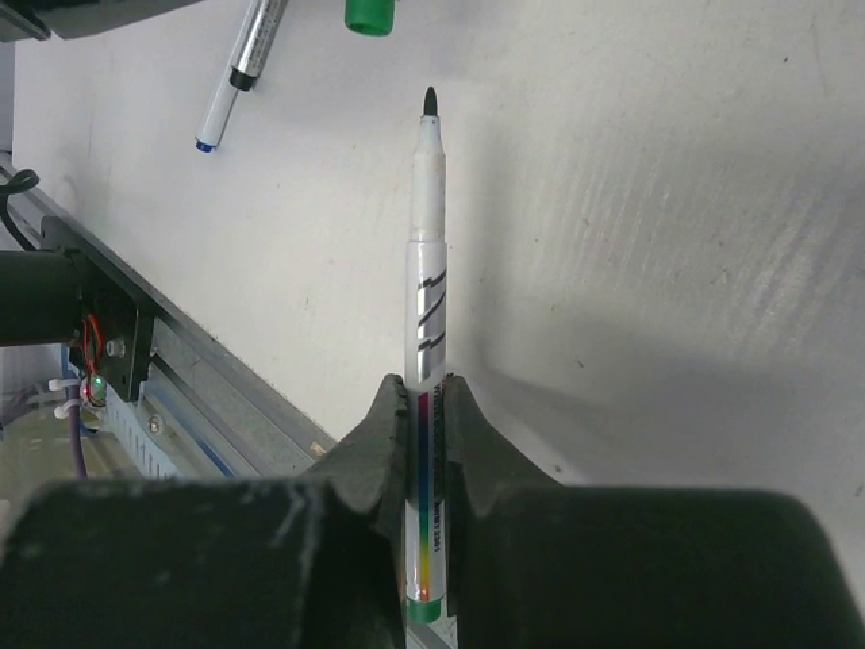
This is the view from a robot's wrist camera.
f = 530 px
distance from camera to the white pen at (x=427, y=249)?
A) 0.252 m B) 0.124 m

B) 0.124 m

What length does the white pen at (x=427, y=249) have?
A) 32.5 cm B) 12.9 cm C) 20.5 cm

B) 12.9 cm

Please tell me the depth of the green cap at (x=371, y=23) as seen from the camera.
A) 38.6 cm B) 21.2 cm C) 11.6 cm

C) 11.6 cm

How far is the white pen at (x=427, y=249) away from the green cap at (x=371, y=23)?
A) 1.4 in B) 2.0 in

B) 2.0 in

